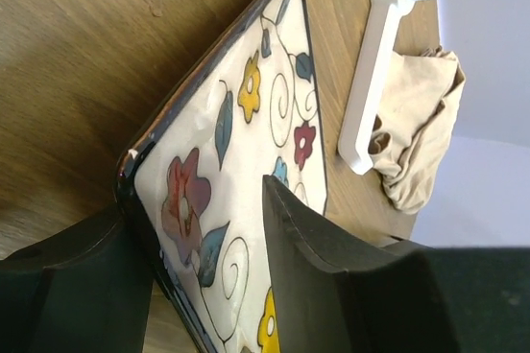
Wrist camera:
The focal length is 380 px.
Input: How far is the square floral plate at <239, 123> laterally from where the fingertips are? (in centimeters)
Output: right: 1.2
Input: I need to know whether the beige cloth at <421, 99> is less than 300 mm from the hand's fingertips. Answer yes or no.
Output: no
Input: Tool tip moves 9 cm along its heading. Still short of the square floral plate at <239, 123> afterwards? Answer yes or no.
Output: no
